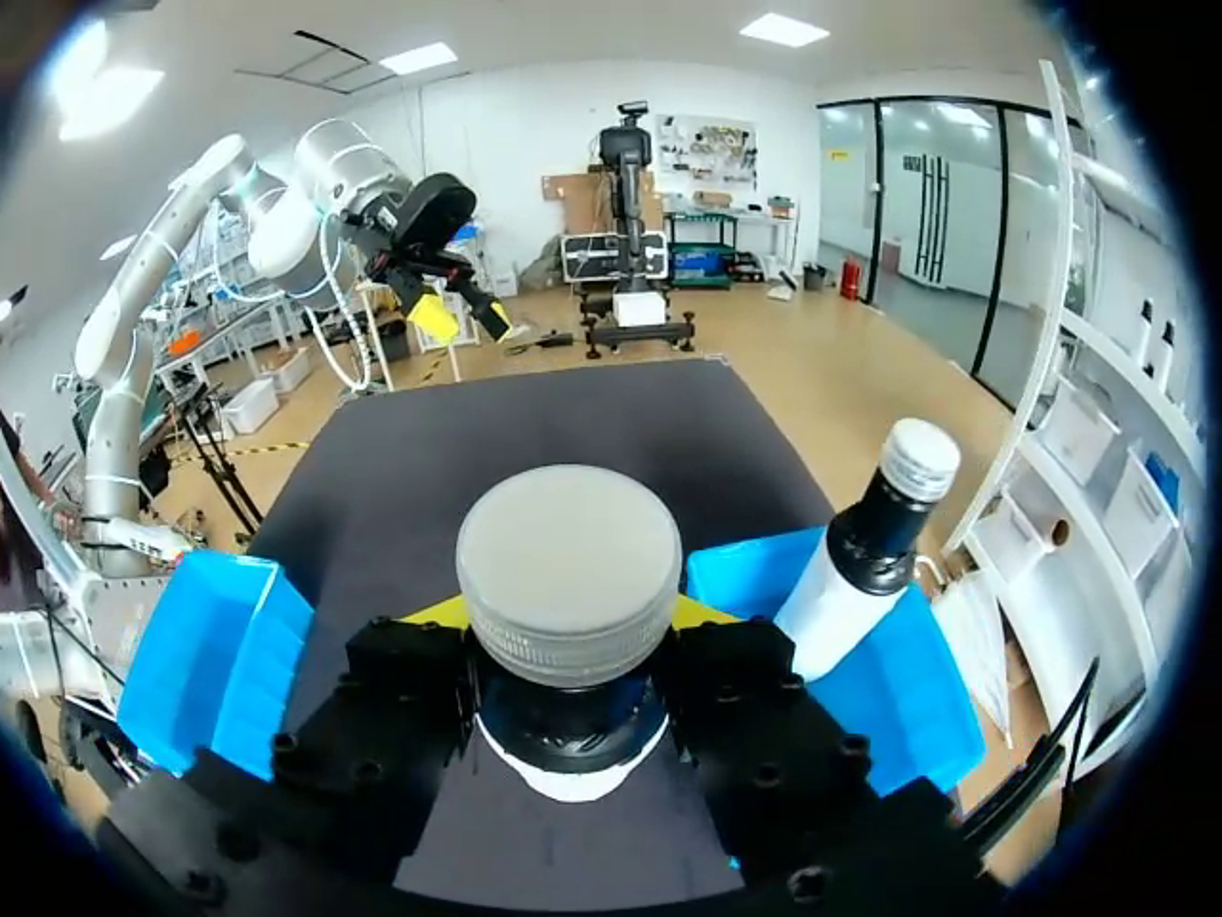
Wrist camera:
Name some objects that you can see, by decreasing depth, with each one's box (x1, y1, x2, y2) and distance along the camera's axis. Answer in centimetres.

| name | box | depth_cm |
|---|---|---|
| cardboard box | [542, 172, 663, 235] | 333.2 |
| red fire extinguisher | [840, 258, 861, 300] | 317.9 |
| white plastic bin | [260, 348, 311, 395] | 251.8 |
| white plastic bin | [221, 378, 279, 434] | 205.7 |

